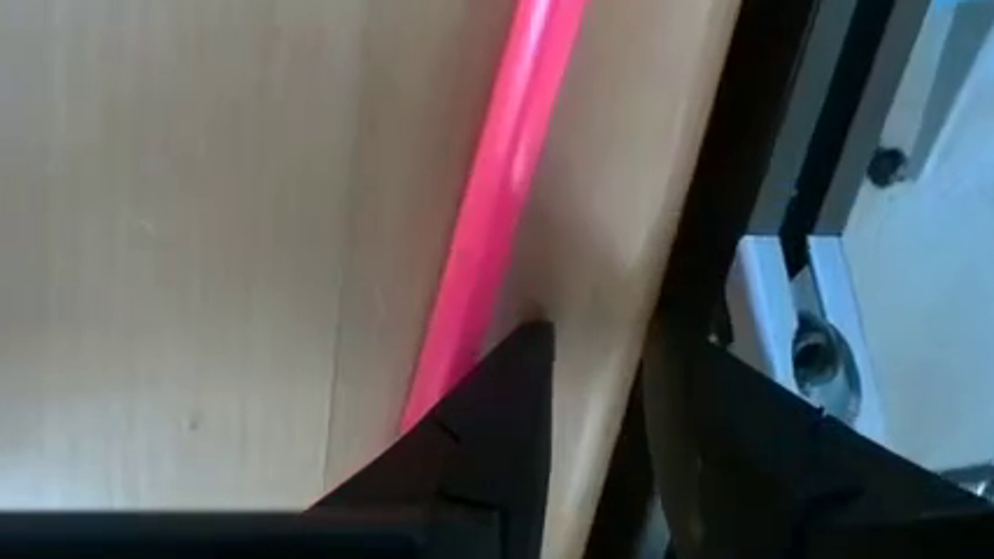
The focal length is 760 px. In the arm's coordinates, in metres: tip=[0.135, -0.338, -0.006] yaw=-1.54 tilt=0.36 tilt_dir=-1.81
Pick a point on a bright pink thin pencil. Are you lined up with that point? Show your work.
Bright pink thin pencil: pixel (524, 129)
Where the gripper would land: (585, 355)
Gap right in the picture ≈ -0.010 m
Gap up in the picture ≈ 0.036 m
Picture right, in the arm's axes = (cos(yaw), sin(yaw)) = (cos(-1.54), sin(-1.54)) = (0.031, -1.000)
Picture up, in the arm's axes = (-sin(yaw), cos(yaw)) = (1.000, 0.031)
Move = gap right × picture right + gap up × picture up = -0.010 × (0.031, -1.000) + 0.036 × (1.000, 0.031) = (0.036, 0.011) m
New position = tip + move = (0.135, -0.338) + (0.036, 0.011) = (0.171, -0.327) m
Distance to move = √(0.036² + 0.011²) = 0.038 m
Lined up (within 0.02 m)? 0.038 ≥ 0.02, so no
